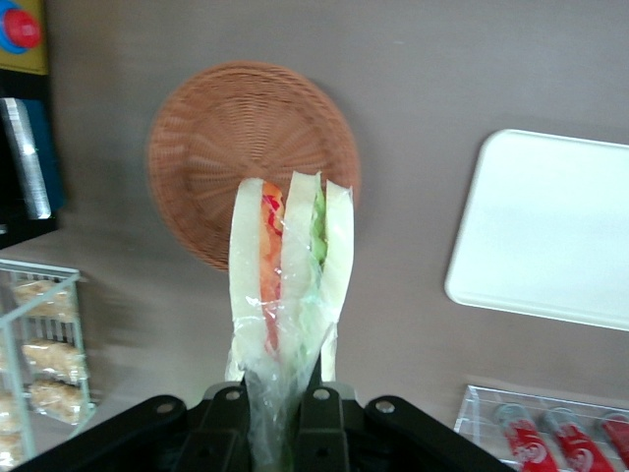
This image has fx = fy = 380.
What's the camera depth reading for the tray located at (551, 230)? Use metres. Tell me briefly. Somewhere near 0.548 metres.
Order the spot at pixel (320, 325) and the basket located at (211, 138) by distance to the camera: which is closest? Tell me briefly. Pretty sure it's the spot at pixel (320, 325).
Answer this for the image: the sandwich located at (289, 266) closer to the camera than the spot at pixel (465, 84)? yes
Calculate the distance from the tray located at (551, 230) to the basket located at (211, 138). Use metres. Tell me briefly. I'd say 0.509 metres.
Please tell me the depth of the spot at pixel (576, 122) as seen from the camera. Use metres. Tell me briefly. The depth is 0.499 metres.
For this image, determine the depth of the spot at pixel (169, 106). Use metres. Tell me briefly. Roughly 0.496 metres.
Would you say the spot at pixel (424, 364) or the spot at pixel (189, 97) is farther from the camera? Tell me briefly. The spot at pixel (424, 364).
Range to the spot at pixel (563, 263)? Use metres. Tell me briefly. Close to 0.562 metres.
